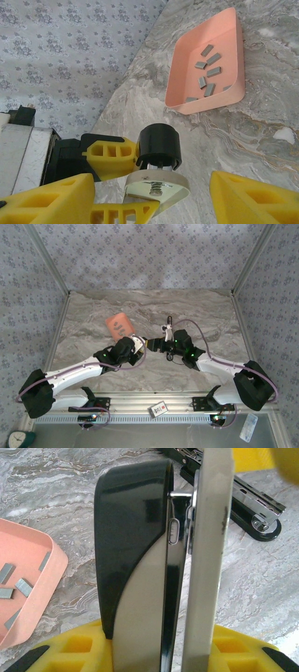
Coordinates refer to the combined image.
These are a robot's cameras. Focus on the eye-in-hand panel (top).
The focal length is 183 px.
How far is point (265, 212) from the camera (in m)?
0.056
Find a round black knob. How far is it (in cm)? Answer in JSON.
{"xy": [159, 145], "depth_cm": 11.1}
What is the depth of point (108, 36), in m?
0.651
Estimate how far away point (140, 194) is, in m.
0.132
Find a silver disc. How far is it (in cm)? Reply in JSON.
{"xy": [156, 185], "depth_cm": 11.3}
